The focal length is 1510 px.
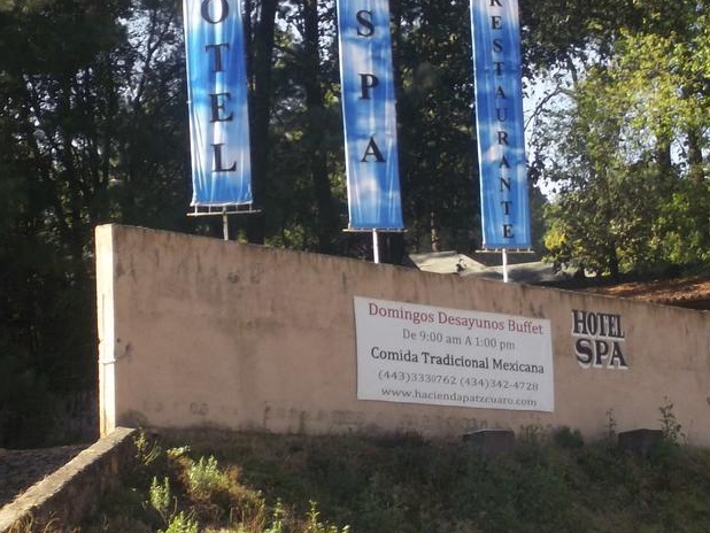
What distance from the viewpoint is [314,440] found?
64.0ft

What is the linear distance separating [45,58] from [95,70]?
14.0 feet

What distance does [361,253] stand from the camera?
134ft

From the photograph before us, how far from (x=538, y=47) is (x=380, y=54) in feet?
63.2

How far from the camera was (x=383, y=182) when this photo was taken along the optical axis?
23.4 meters

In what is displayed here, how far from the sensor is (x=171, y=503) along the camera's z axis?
16455 mm

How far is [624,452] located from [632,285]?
670 inches

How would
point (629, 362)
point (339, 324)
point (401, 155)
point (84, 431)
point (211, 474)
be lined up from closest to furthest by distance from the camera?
point (211, 474) < point (339, 324) < point (629, 362) < point (84, 431) < point (401, 155)

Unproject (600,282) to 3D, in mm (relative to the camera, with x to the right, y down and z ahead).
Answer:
(6953, 443, 42890)

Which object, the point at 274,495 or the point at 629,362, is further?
the point at 629,362

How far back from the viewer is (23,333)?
3194 cm

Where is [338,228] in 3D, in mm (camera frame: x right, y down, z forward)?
(-436, -1003, 39753)

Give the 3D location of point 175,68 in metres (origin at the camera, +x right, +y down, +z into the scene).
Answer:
(-4.37, -4.81, 37.08)

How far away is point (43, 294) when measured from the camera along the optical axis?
32.3m

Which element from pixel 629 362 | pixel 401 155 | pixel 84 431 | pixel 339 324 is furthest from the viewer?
pixel 401 155

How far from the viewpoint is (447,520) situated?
19.0 metres

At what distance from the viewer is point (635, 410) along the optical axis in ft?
83.4

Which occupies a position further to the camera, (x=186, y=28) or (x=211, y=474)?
(x=186, y=28)

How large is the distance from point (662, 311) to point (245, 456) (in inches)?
422

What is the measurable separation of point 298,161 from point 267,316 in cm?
1889

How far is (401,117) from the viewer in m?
39.7

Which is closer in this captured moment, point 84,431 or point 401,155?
point 84,431

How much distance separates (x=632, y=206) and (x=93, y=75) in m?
14.9
